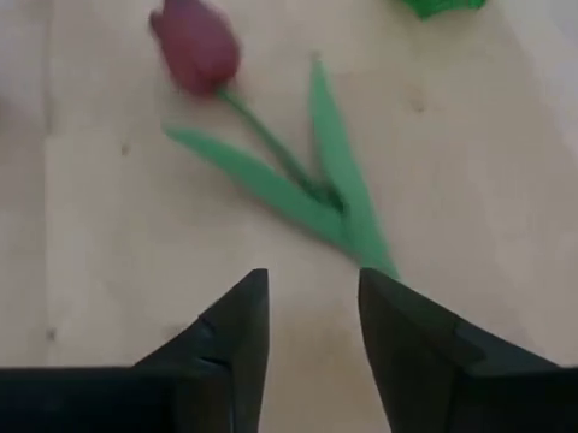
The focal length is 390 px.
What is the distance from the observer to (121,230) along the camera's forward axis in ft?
0.537

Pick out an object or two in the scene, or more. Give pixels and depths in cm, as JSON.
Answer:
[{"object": "dark red tulip", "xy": [196, 48], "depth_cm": 16.2}]

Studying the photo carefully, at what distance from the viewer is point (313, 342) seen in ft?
0.491

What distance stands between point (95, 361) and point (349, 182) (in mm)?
123

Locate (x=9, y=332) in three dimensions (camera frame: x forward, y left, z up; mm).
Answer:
(150, 111, -46)

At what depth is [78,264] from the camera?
159mm

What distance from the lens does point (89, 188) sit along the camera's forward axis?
0.170 metres

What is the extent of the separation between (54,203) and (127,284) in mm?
51

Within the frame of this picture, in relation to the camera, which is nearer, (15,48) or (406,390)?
(406,390)

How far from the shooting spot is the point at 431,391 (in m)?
0.066

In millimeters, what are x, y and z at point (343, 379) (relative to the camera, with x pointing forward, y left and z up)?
(146, -20, -61)

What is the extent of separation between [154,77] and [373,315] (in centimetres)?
15.9

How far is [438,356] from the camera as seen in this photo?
0.209 feet

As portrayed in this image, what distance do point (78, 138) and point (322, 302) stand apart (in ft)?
0.438

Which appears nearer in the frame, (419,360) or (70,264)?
(419,360)

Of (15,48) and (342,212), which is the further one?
(15,48)

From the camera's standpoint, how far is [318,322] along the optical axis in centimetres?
15.2

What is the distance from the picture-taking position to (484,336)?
70mm
